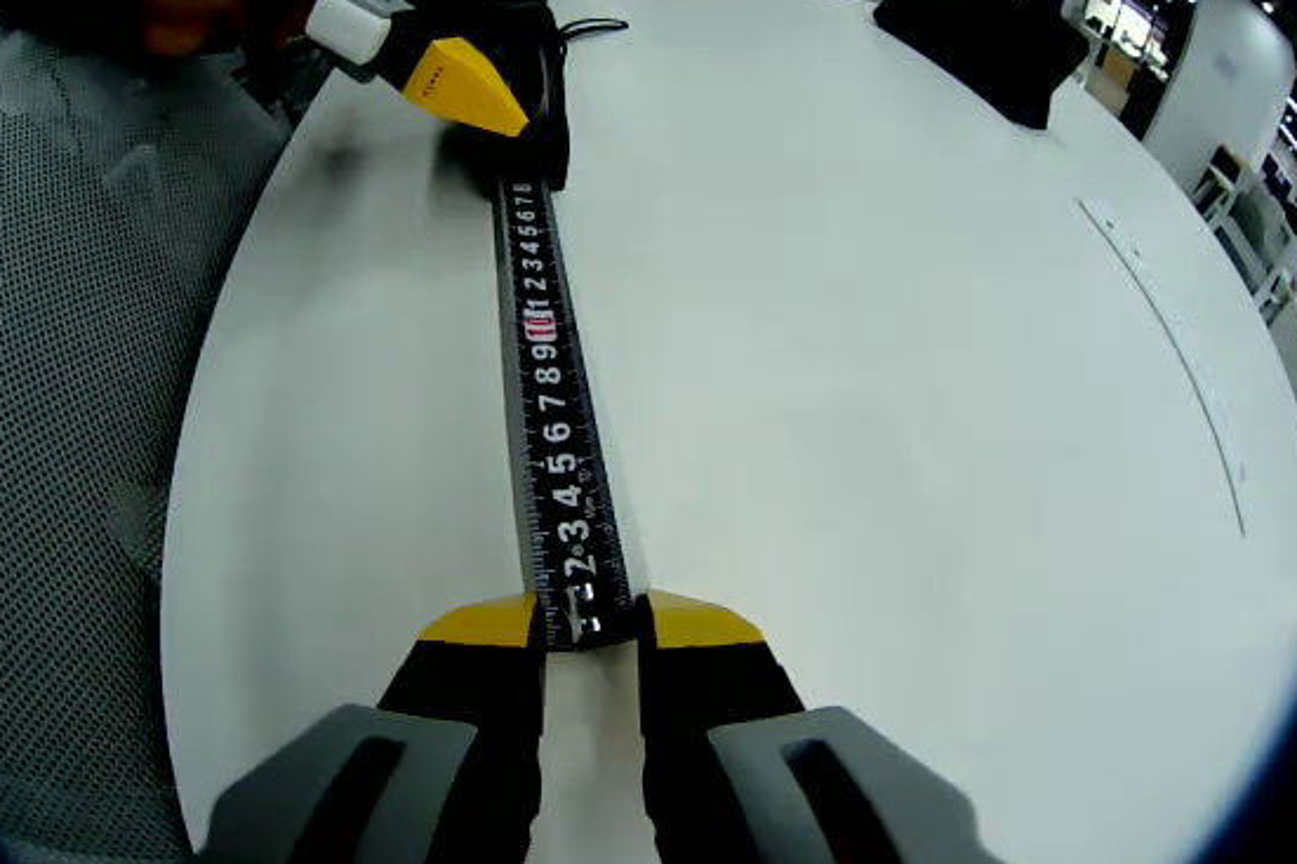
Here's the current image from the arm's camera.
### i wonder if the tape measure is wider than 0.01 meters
Yes.

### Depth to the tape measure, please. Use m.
0.126

